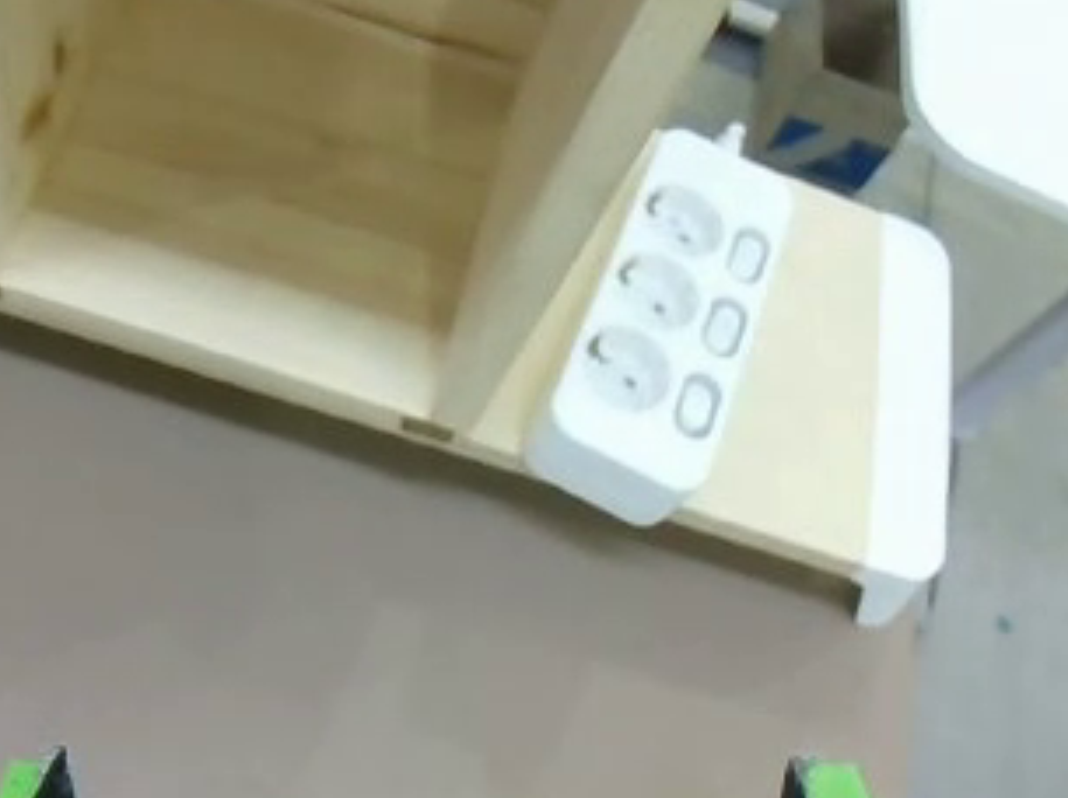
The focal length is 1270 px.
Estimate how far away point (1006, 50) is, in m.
0.81
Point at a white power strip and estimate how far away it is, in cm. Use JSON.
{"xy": [628, 435], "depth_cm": 48.3}
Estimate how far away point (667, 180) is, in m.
0.55
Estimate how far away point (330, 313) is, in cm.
50.5
